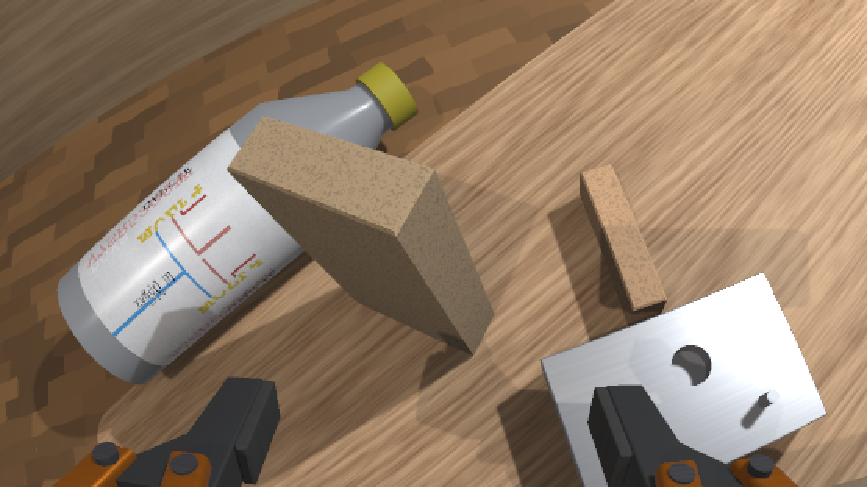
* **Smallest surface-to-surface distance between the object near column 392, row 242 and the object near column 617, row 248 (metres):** 0.051
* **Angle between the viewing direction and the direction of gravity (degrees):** 29
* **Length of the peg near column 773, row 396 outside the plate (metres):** 0.011
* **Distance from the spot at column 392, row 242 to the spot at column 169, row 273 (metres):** 0.123
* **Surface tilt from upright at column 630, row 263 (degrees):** 90
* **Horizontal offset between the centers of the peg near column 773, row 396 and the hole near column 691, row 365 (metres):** 0.030
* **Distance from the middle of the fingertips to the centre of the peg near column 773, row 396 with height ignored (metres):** 0.098
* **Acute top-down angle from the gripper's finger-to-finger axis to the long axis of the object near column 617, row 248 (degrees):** 77
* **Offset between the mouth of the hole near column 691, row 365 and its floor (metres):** 0.009
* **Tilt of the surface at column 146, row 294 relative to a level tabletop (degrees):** 44
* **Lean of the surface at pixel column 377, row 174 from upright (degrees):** 90
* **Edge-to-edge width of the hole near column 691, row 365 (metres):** 0.015
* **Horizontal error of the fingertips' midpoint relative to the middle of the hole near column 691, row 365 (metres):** 0.076
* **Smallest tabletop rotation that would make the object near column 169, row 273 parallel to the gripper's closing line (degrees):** 38
